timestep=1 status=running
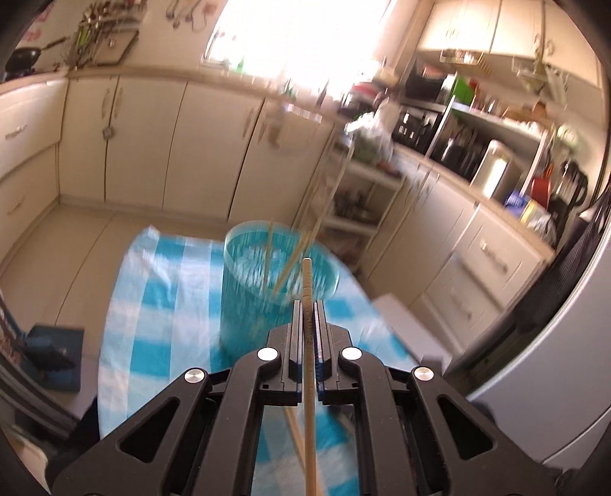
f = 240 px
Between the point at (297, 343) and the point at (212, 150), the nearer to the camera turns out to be the point at (297, 343).
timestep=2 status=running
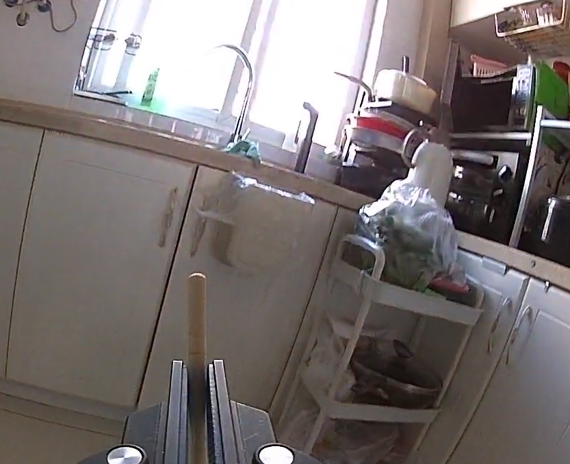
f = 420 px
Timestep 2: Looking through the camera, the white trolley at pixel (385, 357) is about 1028 mm away.
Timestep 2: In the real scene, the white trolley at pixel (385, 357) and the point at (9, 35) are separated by 1610 mm, point to point.
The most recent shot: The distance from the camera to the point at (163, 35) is 1427 mm.
